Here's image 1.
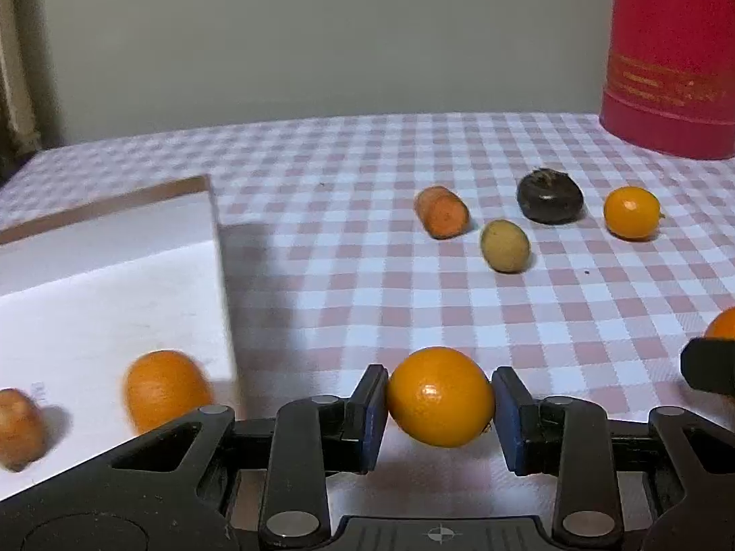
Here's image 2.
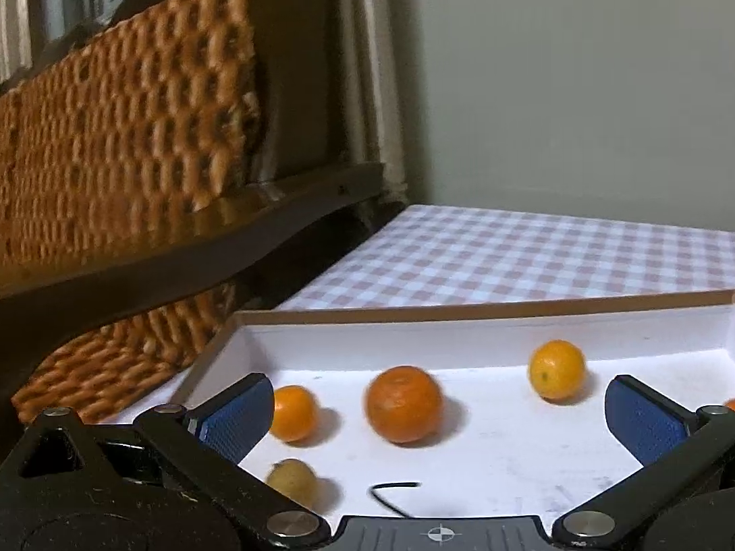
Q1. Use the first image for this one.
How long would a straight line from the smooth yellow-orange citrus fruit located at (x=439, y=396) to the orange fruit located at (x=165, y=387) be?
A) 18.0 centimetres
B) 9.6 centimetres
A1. B

